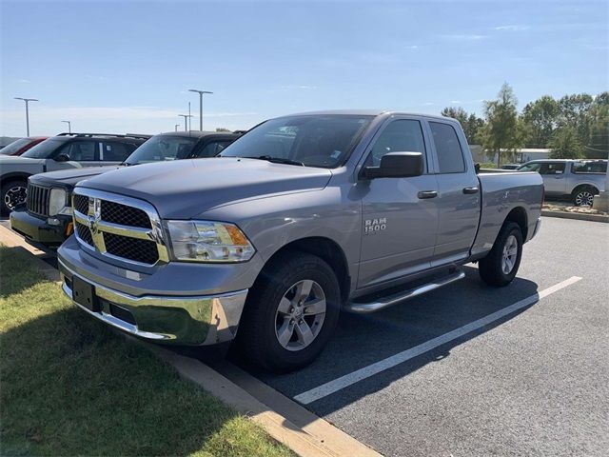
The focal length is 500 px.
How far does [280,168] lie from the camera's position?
12.9 ft

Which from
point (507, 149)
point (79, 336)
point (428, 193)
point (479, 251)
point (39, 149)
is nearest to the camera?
point (79, 336)

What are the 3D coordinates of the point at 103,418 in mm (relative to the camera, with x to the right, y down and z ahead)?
(-1125, 1062, 2820)

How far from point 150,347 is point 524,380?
9.18 feet

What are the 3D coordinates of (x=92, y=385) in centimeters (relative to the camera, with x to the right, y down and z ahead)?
(-133, 98, 316)

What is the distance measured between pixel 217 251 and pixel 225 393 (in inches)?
35.4

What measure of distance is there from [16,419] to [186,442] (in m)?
1.00

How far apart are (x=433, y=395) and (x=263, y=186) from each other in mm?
1874

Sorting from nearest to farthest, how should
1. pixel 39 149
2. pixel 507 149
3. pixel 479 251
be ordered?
pixel 479 251, pixel 39 149, pixel 507 149

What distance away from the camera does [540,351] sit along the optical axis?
4371 mm

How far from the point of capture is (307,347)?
12.2 ft

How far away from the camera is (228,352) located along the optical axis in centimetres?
389

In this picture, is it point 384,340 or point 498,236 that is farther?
point 498,236

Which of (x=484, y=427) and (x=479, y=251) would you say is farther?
(x=479, y=251)

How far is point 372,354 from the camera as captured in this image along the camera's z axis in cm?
416

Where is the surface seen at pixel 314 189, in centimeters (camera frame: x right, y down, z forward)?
(7, -28, 366)

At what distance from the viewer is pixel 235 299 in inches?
124

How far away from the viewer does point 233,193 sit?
3.27m

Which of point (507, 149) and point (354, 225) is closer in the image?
point (354, 225)

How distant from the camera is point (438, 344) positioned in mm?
4438

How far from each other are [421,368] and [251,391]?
1.36 meters

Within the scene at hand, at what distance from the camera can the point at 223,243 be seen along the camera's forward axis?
3088 millimetres

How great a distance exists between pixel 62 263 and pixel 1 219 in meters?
7.02
